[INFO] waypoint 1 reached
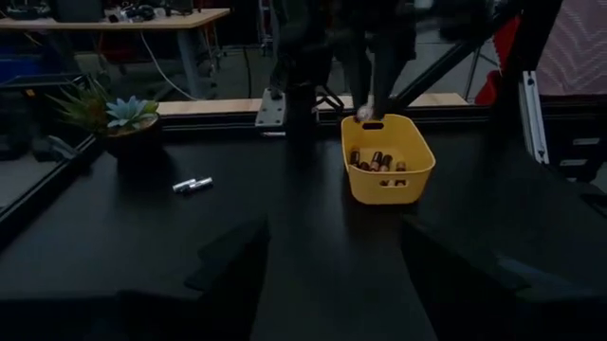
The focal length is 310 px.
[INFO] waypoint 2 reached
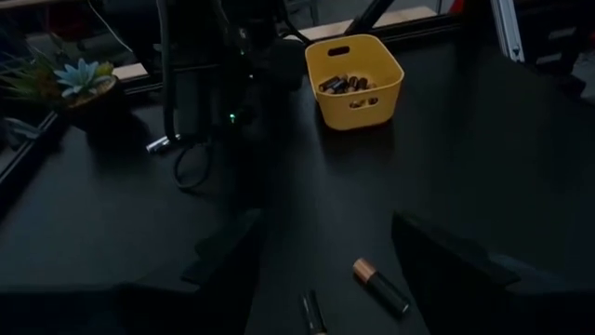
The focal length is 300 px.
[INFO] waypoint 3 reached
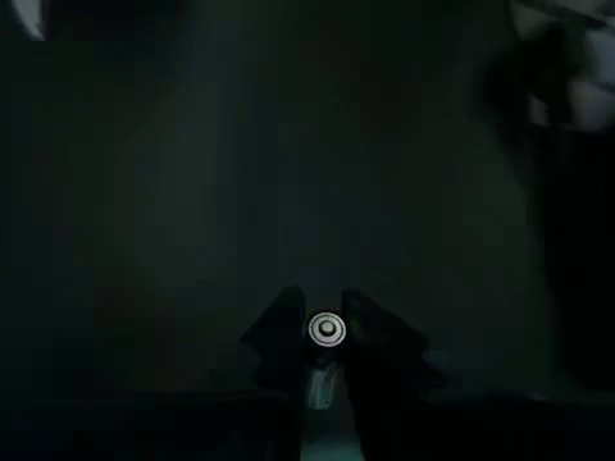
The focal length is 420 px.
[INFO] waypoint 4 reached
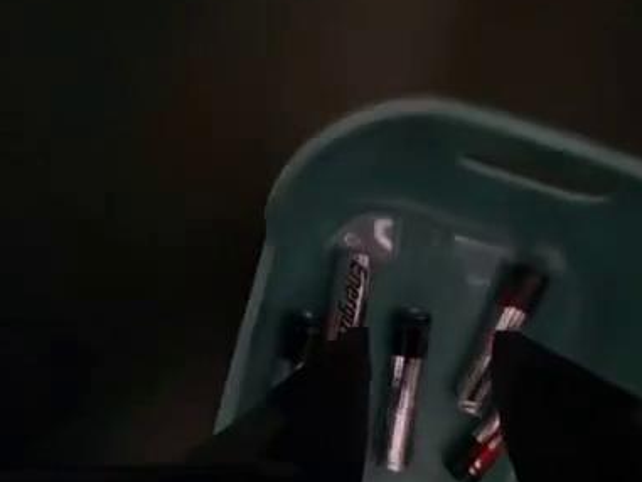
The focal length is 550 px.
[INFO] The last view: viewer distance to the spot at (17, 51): 15 centimeters
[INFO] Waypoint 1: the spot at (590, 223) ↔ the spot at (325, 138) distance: 37 centimeters
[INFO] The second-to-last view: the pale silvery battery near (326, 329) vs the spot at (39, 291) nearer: The pale silvery battery near (326, 329)
